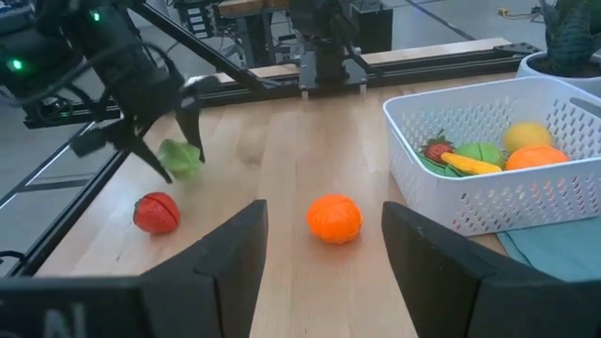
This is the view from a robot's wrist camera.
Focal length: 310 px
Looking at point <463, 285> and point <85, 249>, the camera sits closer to point <463, 285>.
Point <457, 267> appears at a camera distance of 6.5 cm.
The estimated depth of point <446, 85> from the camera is 54.4 cm.
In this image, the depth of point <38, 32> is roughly 29.4 cm.
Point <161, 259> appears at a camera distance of 31.6 cm.
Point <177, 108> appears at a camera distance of 37.8 cm.
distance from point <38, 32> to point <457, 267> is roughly 39.7 cm
